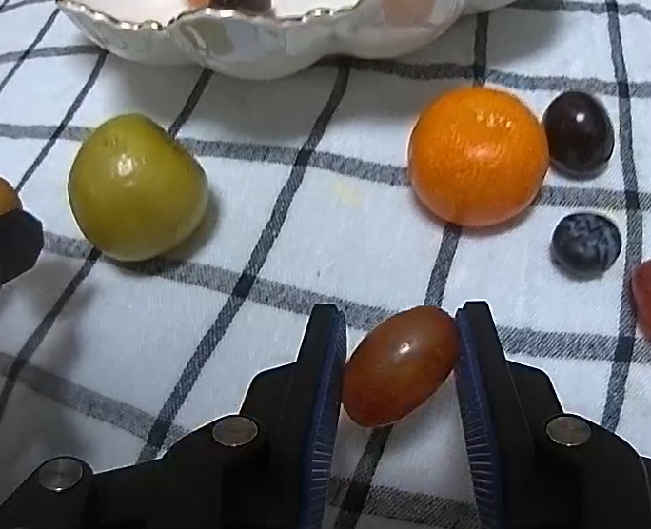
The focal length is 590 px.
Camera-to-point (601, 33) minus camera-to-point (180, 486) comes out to 14.5 centimeters.
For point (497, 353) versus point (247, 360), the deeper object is point (247, 360).
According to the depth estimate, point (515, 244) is 17.9 centimeters from the camera.
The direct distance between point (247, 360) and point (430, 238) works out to 7.0 centimeters.
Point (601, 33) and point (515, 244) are 11.2 centimeters apart.
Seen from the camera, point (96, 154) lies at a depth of 17.3 centimeters.
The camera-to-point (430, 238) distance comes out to 18.7 centimeters.
